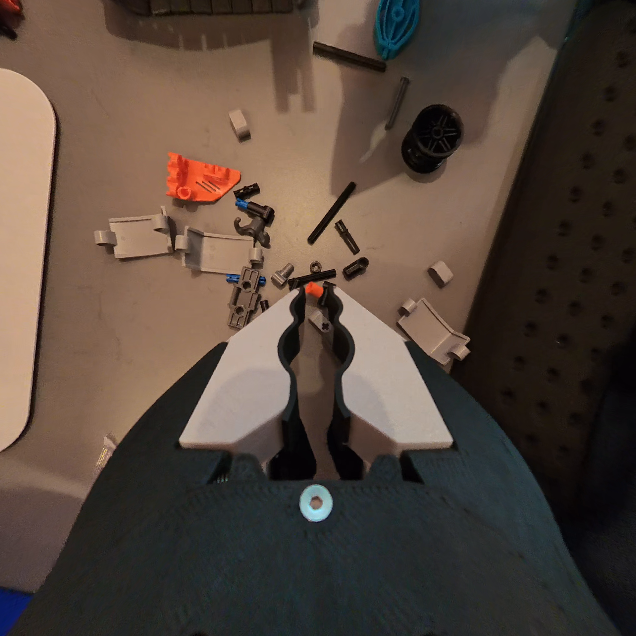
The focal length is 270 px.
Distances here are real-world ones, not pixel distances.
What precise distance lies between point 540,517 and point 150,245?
20.0cm

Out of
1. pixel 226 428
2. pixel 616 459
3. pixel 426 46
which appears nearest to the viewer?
pixel 226 428

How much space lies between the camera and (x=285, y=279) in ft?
0.544

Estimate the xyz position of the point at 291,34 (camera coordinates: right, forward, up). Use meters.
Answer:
(-0.017, 0.169, 0.179)

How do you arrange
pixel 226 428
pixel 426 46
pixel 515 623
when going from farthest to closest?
pixel 426 46 > pixel 226 428 > pixel 515 623

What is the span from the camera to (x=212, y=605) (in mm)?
38

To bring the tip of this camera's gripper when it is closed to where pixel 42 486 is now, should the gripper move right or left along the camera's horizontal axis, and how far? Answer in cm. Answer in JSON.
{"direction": "left", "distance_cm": 16.9}

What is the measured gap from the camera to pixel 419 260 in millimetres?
178

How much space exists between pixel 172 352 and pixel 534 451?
0.232 meters

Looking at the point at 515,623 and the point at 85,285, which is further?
the point at 85,285

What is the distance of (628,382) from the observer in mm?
160

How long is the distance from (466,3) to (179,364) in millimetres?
301

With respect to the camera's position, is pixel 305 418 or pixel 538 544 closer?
pixel 538 544

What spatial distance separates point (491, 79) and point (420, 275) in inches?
5.46

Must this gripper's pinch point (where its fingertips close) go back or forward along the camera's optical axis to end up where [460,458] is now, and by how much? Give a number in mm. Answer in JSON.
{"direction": "back", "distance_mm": 92}

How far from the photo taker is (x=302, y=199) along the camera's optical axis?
17.2 centimetres

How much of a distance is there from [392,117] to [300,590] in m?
0.219

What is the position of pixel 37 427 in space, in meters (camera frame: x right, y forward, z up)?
(-0.171, 0.163, -0.067)

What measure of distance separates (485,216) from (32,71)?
0.964 feet

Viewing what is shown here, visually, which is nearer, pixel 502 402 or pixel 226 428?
pixel 226 428

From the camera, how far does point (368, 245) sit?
17.5cm

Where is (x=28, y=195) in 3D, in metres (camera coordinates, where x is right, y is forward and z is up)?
(-0.170, 0.157, 0.072)

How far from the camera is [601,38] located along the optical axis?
0.162 metres

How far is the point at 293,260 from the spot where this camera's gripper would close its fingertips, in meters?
0.034

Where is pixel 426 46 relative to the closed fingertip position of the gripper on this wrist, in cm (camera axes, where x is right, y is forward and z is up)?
(7.1, 2.3, 16.3)

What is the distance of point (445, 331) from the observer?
177mm

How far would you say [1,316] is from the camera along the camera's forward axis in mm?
157
